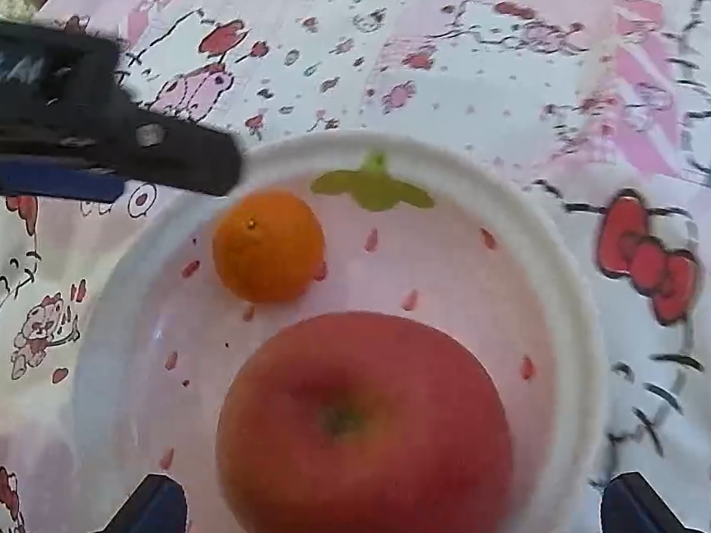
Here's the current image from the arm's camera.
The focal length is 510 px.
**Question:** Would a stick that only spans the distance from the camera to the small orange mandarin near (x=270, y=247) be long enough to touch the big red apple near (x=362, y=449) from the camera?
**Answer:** yes

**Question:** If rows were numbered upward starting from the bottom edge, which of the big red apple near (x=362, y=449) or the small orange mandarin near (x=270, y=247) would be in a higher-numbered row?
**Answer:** the small orange mandarin

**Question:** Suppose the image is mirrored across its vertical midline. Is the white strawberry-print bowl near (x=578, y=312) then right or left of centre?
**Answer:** left

